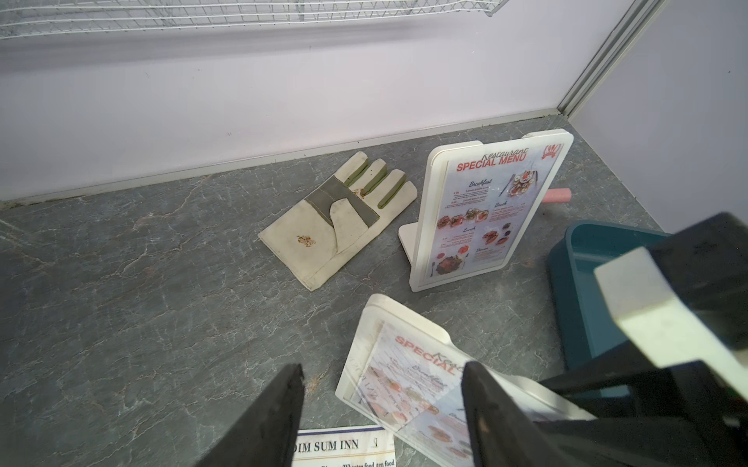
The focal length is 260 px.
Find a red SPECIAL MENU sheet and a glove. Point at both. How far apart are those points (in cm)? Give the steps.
Red SPECIAL MENU sheet: pixel (492, 185), depth ≈ 29.8 cm
Glove: pixel (331, 224), depth ≈ 44.0 cm
Gap across the image ≈ 21.0 cm
Depth gap = 44.0 - 29.8 = 14.2 cm
Distance = sqrt(gap across the image^2 + depth gap^2) = sqrt(21.0^2 + 14.2^2) = 25.4 cm
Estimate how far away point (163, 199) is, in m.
0.439
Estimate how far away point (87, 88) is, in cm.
35.3
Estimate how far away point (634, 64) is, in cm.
56.1
